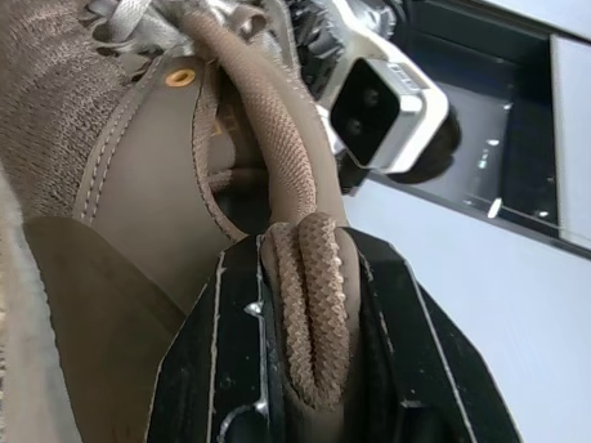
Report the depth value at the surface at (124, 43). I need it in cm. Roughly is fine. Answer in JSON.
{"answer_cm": 13}
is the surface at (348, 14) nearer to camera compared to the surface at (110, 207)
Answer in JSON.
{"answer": false}
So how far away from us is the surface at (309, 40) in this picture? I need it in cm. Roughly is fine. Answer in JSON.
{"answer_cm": 25}
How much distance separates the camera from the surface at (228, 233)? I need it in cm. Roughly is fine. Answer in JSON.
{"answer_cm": 10}
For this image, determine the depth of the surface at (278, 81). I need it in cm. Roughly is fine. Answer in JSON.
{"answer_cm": 11}
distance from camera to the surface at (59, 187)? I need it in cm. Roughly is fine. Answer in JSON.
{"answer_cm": 10}
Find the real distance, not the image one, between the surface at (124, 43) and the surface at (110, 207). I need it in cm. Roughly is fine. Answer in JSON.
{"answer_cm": 5}
